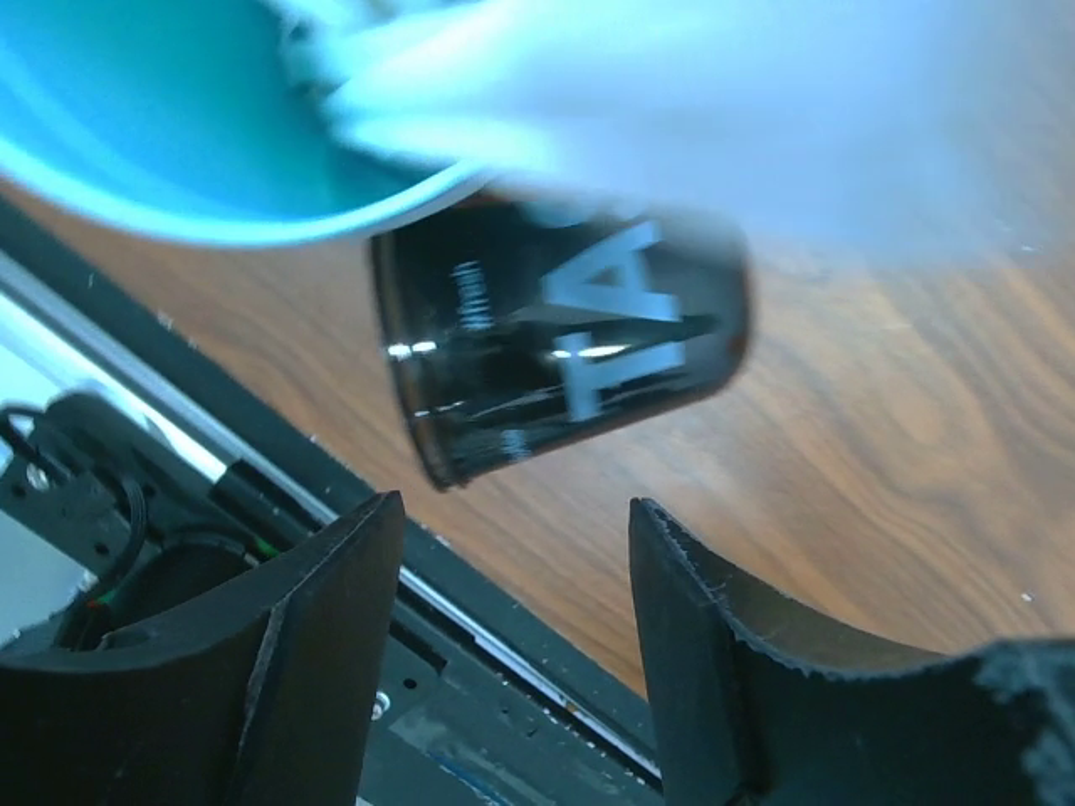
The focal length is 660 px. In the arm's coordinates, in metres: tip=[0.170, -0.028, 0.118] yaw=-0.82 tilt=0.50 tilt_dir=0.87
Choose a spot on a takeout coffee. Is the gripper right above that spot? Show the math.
Takeout coffee: at (555, 345)
Spot straight below the gripper: (527, 444)
Gap right in the image ≈ 0.007 m
Gap up in the image ≈ 0.029 m
Image right, in the arm's axes = (cos(yaw), sin(yaw)) = (cos(-0.82), sin(-0.82)) = (0.682, -0.731)
Image up, in the arm's axes = (-sin(yaw), cos(yaw)) = (0.731, 0.682)
Move = gap right * image right + gap up * image up = 0.007 * (0.682, -0.731) + 0.029 * (0.731, 0.682) = (0.026, 0.015) m
Target = tip + move = (0.170, -0.028) + (0.026, 0.015) = (0.196, -0.013) m
Distance to move = sqrt(0.026^2 + 0.015^2) = 0.030 m
Lined up (within 0.02 m)? 0.030 >= 0.02, so no
